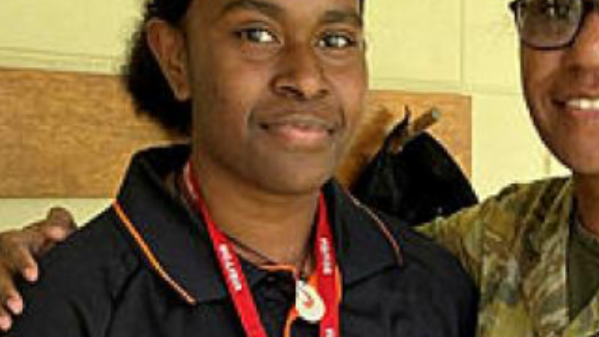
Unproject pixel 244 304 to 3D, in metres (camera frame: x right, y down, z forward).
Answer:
(-0.06, 0.15, 0.90)

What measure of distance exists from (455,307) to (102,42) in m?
0.71

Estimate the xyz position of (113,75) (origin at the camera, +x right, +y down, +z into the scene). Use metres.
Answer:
(-0.28, -0.14, 1.36)

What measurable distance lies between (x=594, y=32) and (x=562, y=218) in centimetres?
27

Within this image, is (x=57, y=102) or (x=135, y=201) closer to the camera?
(x=135, y=201)

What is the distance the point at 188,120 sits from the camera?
1054mm

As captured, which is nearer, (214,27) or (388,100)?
(214,27)

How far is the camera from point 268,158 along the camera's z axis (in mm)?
882

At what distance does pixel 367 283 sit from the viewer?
0.98 m

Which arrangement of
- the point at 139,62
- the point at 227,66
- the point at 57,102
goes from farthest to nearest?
the point at 57,102 > the point at 139,62 > the point at 227,66

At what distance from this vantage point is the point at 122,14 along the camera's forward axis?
1367 millimetres

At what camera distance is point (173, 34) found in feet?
3.09

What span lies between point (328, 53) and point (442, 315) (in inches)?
14.2

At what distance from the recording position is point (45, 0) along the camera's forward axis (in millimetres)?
1321

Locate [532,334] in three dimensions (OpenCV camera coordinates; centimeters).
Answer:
(28, 20, 94)

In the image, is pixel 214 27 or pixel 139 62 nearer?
pixel 214 27

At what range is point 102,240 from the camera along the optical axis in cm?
92

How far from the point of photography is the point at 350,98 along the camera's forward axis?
3.01 ft

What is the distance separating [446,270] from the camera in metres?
1.06

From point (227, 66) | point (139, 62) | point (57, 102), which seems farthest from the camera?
point (57, 102)

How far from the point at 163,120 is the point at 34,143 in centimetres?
32

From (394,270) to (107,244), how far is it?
1.10 feet

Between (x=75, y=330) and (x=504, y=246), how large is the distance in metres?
0.54
